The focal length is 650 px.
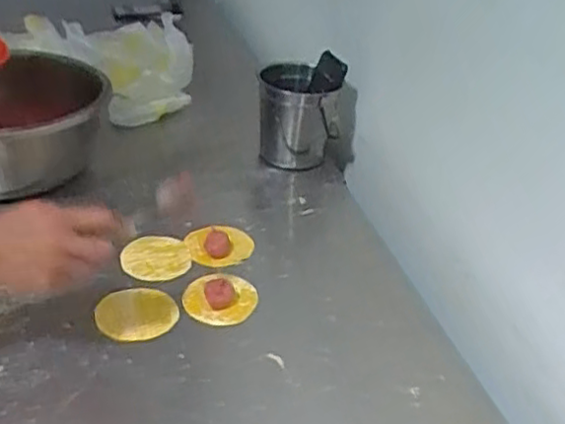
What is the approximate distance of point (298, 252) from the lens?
31.95 inches

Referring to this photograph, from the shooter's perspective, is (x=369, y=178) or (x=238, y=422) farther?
(x=369, y=178)

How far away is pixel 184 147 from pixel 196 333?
418 mm

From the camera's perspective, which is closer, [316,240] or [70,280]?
[70,280]

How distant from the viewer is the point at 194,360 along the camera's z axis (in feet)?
2.176

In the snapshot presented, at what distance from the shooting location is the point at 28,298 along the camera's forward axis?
696 millimetres

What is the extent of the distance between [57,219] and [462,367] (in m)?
0.419

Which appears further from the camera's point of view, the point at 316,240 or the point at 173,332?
the point at 316,240

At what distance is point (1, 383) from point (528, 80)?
0.618m

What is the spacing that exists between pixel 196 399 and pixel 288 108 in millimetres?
439

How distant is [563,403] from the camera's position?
603 millimetres

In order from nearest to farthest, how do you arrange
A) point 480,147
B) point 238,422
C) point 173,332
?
1. point 238,422
2. point 173,332
3. point 480,147

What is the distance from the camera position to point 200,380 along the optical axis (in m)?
0.642

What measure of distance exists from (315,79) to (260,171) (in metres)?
0.161

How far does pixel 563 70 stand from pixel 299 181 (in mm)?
403

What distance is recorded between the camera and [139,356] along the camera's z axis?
0.662 metres

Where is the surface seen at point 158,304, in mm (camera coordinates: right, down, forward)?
(-134, 100, 709)

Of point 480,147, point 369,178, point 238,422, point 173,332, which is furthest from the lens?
point 369,178

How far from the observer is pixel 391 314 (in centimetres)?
72.0

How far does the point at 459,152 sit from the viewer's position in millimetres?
800

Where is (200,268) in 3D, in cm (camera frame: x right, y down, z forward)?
(-9.5, 6.6, 75.9)

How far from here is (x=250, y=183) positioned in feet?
3.278

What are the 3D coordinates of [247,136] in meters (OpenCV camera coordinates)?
(-0.054, -0.116, 1.004)
